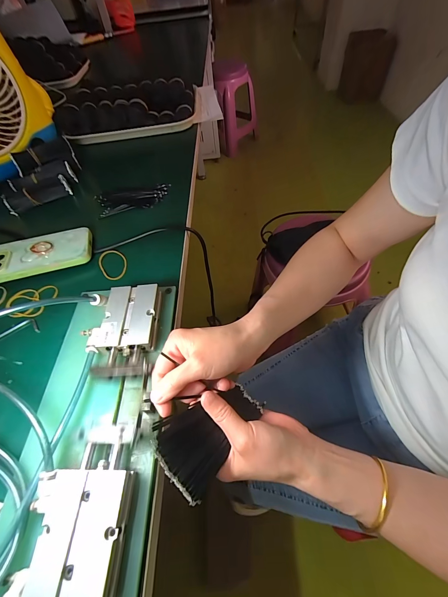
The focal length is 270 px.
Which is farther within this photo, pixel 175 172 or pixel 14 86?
pixel 175 172

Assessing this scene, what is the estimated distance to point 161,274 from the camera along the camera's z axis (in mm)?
403

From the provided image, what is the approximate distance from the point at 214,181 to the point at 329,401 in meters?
1.84

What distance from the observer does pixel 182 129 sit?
0.58 meters

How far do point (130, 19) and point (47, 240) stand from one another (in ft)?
4.45

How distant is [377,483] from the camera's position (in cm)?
22.6

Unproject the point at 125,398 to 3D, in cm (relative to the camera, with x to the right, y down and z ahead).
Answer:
(-9.4, 9.5, 25.4)

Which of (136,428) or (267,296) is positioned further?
(267,296)

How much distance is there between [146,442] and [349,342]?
37.1 cm

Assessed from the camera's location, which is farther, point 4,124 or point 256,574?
point 256,574

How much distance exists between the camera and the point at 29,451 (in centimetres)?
22.8

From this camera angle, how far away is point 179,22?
1.23 meters

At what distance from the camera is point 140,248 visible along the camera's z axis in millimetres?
390

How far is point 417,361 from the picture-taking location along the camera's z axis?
27.1 cm

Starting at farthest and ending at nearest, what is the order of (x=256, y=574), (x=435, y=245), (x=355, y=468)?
1. (x=256, y=574)
2. (x=355, y=468)
3. (x=435, y=245)

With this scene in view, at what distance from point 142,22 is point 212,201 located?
3.268 ft

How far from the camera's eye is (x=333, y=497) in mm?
217

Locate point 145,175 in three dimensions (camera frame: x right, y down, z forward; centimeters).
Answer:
(-19.3, -30.4, 66.0)

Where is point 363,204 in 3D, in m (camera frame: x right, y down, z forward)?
(0.154, -0.103, 0.295)

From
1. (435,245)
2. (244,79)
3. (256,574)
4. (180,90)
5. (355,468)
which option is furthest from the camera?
(244,79)

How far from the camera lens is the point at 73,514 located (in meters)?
0.19

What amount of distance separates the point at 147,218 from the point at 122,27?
4.359 feet

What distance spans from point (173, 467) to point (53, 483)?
91mm
